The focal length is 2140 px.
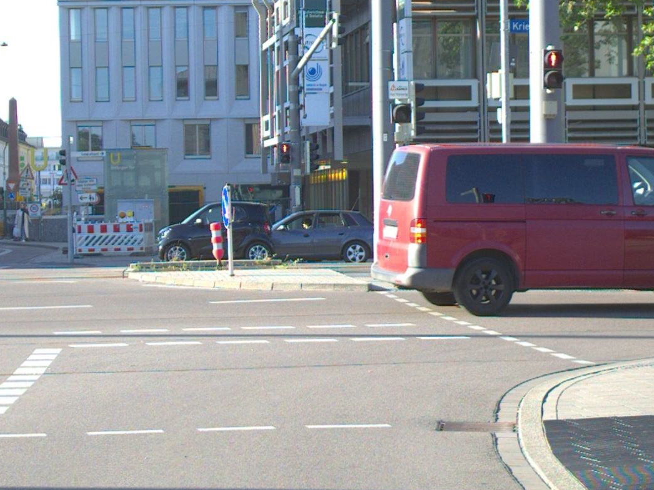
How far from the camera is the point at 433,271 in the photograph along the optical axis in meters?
24.3

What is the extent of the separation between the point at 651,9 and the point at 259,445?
5531 cm

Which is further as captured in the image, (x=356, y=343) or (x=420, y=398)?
(x=356, y=343)

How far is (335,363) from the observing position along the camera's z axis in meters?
18.6

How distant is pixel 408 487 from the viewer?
10.9 m

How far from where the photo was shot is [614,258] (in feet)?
80.8

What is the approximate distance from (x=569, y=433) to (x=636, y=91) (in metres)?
55.0

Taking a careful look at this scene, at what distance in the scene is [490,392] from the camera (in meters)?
15.9

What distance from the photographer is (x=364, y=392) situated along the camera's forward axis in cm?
1576

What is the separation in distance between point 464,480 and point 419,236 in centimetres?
1296

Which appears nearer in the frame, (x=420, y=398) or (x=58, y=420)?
(x=58, y=420)

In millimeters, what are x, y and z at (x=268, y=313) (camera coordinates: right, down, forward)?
(-677, 793, 24964)

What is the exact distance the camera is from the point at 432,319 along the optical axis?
2421 centimetres

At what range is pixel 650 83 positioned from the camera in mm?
67327

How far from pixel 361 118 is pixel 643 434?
177 feet

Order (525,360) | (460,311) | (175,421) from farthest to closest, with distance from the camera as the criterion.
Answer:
(460,311) → (525,360) → (175,421)

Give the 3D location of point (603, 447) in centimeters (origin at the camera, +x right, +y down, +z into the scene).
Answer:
(160, 117, 1244)

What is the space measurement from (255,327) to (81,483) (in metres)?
12.0

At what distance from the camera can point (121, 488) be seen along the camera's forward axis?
427 inches

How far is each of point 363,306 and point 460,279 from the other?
1894mm

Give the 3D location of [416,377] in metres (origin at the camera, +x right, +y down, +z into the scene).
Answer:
(0.72, 1.06, 17.31)

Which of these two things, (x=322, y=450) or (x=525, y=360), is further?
(x=525, y=360)

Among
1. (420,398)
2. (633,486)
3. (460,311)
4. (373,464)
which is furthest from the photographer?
(460,311)
